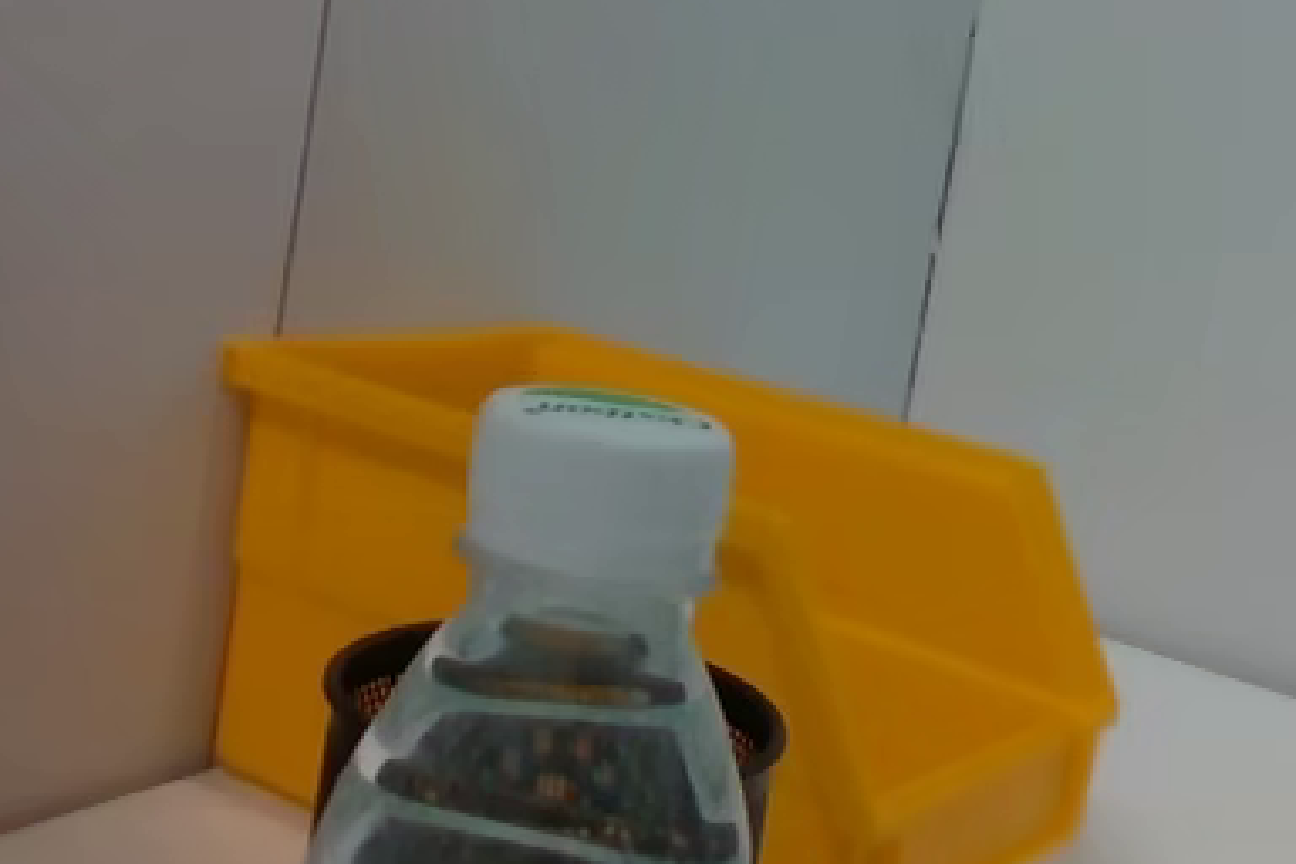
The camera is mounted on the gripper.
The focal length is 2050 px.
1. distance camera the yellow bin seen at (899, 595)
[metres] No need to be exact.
0.59 m
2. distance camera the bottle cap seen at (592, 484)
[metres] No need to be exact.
0.23 m
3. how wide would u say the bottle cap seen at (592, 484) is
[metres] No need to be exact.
0.03 m
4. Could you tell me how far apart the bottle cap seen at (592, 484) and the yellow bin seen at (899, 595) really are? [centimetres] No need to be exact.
37 cm
